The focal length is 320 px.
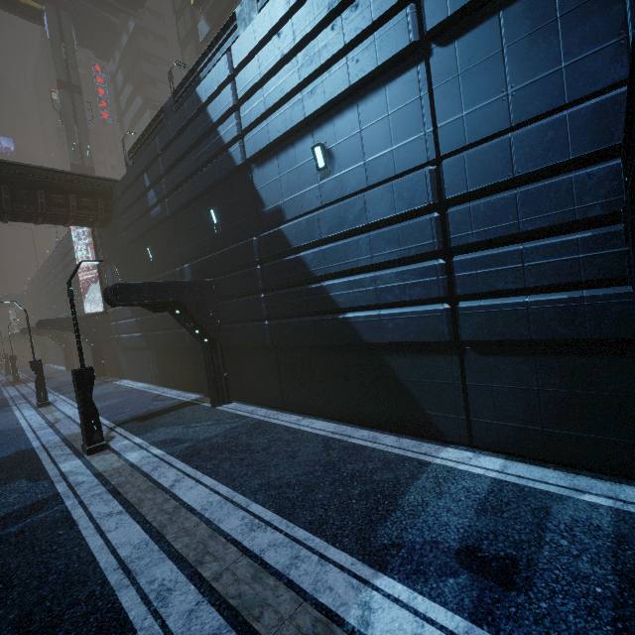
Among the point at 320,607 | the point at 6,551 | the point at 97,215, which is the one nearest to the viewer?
the point at 320,607

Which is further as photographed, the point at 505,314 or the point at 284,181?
the point at 284,181

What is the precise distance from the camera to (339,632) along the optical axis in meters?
3.33

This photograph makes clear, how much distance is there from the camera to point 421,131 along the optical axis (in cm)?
660

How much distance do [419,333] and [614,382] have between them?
3211mm

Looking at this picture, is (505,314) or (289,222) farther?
(289,222)

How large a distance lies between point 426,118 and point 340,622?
825cm

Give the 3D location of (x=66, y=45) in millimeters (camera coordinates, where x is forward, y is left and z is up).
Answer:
(35062, 27667, 30077)

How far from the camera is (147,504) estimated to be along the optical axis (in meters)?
6.20

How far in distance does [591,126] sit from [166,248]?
15.7 meters

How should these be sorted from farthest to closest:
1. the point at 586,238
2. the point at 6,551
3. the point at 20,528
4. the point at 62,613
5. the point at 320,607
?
the point at 20,528
the point at 6,551
the point at 586,238
the point at 62,613
the point at 320,607

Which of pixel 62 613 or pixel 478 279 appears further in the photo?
pixel 478 279

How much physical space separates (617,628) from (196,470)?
7.15 m

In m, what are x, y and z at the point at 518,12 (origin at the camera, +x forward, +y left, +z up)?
(5.29, -3.35, 5.09)

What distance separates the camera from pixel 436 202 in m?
6.42

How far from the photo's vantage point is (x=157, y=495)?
648 centimetres

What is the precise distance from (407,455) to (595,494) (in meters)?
3.03

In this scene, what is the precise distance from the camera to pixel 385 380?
7.93 metres

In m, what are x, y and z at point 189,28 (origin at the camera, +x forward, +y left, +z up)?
(31.30, 12.67, 28.51)

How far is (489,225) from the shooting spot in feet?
18.9

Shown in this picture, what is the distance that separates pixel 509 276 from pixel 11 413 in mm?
22481

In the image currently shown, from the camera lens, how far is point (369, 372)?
27.0ft

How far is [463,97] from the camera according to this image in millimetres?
5992
